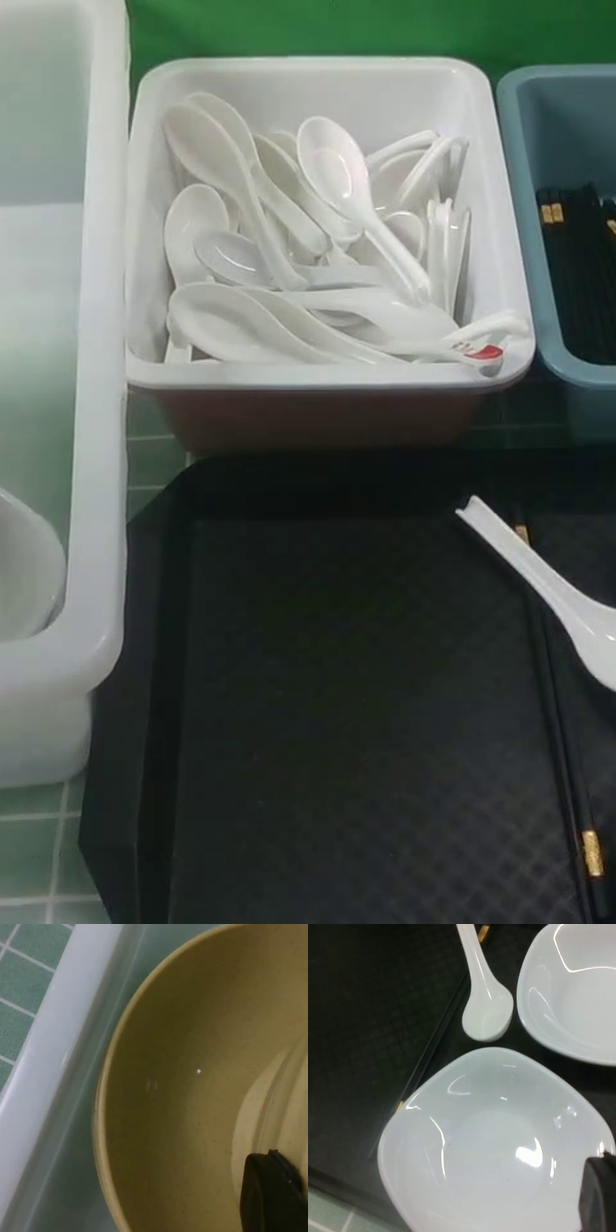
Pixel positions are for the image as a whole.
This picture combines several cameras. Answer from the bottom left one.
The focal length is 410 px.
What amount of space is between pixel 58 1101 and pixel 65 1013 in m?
0.039

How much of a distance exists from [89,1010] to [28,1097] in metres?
0.046

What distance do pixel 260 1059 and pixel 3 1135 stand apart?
0.556ft

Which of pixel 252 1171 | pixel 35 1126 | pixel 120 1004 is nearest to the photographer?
pixel 252 1171

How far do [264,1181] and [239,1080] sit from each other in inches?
6.51

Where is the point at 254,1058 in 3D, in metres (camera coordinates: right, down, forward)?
(0.064, -0.013, 0.268)

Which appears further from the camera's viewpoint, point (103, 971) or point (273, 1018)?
point (273, 1018)

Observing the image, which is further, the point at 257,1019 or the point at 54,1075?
the point at 257,1019

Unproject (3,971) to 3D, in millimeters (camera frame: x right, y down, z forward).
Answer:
(-120, -86, 325)

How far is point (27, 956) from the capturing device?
0.330 metres

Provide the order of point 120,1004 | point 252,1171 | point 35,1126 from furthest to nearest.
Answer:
point 120,1004, point 35,1126, point 252,1171

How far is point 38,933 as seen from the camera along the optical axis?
335 mm

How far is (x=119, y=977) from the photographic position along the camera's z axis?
0.666 feet

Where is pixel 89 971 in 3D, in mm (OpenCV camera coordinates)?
(-29, -48, 184)

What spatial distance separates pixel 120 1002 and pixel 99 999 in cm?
2.9

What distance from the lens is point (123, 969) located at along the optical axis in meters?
0.207

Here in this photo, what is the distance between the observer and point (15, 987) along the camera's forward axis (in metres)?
0.325

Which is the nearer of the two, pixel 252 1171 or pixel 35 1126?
pixel 252 1171

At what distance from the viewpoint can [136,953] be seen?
0.216 m

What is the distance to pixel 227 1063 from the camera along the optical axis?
26.5cm

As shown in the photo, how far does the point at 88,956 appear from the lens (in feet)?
0.609

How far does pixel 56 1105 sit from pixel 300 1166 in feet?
0.349

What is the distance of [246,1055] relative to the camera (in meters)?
0.267
